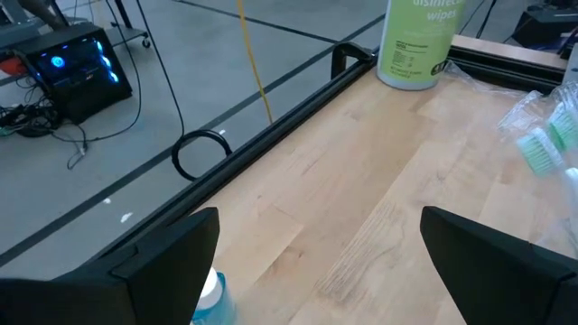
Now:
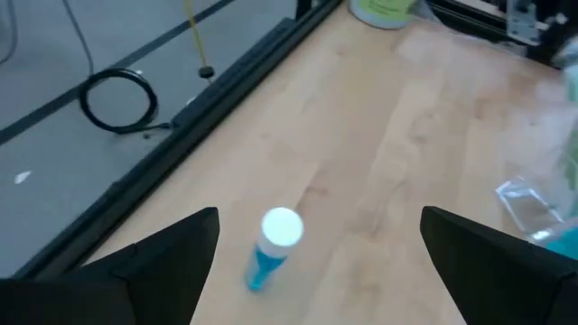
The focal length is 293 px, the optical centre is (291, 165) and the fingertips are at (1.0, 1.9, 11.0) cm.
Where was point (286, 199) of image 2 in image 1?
[264, 257]
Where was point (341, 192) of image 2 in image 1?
[319, 255]
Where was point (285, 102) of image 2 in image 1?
[289, 165]
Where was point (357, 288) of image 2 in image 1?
out of view
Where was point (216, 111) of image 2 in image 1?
[228, 169]
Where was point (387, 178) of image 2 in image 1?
[374, 243]
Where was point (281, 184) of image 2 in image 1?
[263, 242]
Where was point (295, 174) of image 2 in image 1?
[278, 234]
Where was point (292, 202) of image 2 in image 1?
[268, 261]
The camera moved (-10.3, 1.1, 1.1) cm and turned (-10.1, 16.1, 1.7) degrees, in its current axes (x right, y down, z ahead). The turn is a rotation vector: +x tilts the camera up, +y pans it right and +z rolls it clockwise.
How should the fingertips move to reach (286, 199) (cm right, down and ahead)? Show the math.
Same point in image 1: (264, 257)
Lens distortion: small
Corrected for the turn = (264, 257) rotated by (10.1, -16.1, -1.7) degrees = (181, 209)
Shift in x = 181 - 286 = -105 px
Pixels from centre = 181 - 291 = -110 px
Depth = (focal length * move right - pixels from centre * move ahead) / shift = (293 * (-10.3) - (-110) * 1.1) / (-105) = (-3017.9 - (-121)) / (-105) = -2896.9 / (-105) = 27.6 cm
Right of the camera = (x - centre x) * depth / focal length = (286 - 291) * 27.6 / 293 = -0.5 cm
Down from the camera = (y - centre y) * depth / focal length = (199 - 165) * 27.6 / 293 = 3.2 cm
From the fingertips = (right, down, depth) - fingertips = (-0.5, 3.2, 27.6) - (1.0, 1.9, 11.0) = (-1.5, 1.3, 16.6) cm
Between the fingers? no
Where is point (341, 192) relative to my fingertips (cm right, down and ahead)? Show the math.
Same point in image 1: (319, 255)
Lens distortion: small
Corrected for the turn = (319, 255) rotated by (10.1, -16.1, -1.7) degrees = (238, 202)
Shift in x = 238 - 341 = -103 px
Pixels from centre = 238 - 291 = -53 px
Depth = (focal length * move right - pixels from centre * move ahead) / shift = (293 * (-10.3) - (-53) * 1.1) / (-103) = (-3017.9 - (-58.3)) / (-103) = -2959.6 / (-103) = 28.7 cm
Right of the camera = (x - centre x) * depth / focal length = (341 - 291) * 28.7 / 293 = 4.9 cm
Down from the camera = (y - centre y) * depth / focal length = (192 - 165) * 28.7 / 293 = 2.6 cm
From the fingertips = (right, down, depth) - fingertips = (4.9, 2.6, 28.7) - (1.0, 1.9, 11.0) = (3.9, 0.7, 17.7) cm
Between the fingers? no
